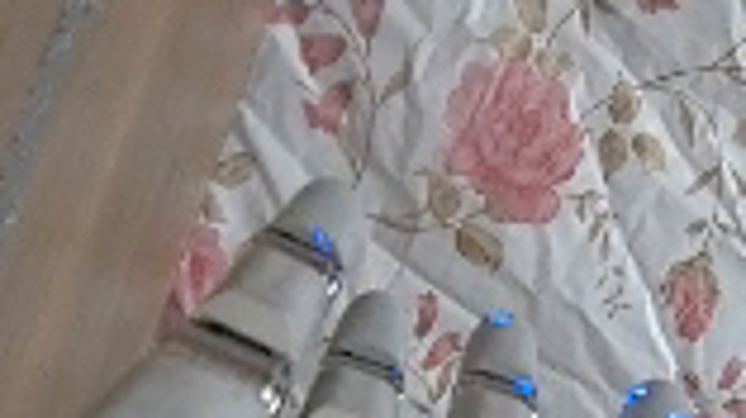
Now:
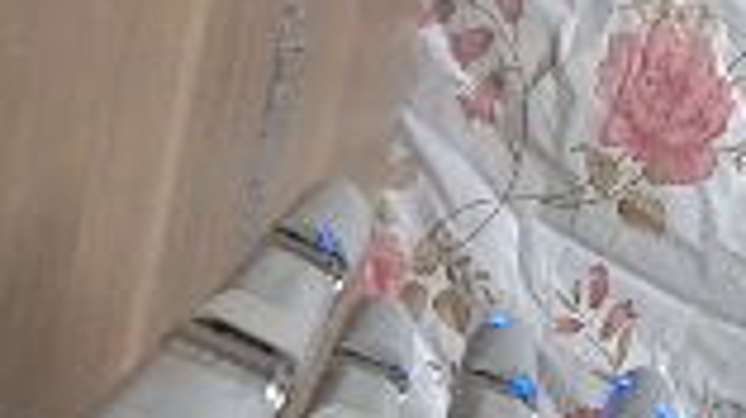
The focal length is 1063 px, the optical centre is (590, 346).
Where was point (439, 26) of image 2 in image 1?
[291, 26]
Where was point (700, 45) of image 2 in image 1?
[556, 89]
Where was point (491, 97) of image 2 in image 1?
[337, 106]
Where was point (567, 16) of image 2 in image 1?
[424, 39]
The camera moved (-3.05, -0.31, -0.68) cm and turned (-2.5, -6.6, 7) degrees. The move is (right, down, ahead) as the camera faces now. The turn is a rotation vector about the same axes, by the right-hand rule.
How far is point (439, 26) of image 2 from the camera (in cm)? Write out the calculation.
Match in image 1: (291, 26)
Lens distortion: small, but non-square pixels can throw off triangulation
Depth by eye ≈ 57.6 cm
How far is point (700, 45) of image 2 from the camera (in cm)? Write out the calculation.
Match in image 1: (556, 89)
Lens distortion: small, but non-square pixels can throw off triangulation
Depth by eye ≈ 58.8 cm
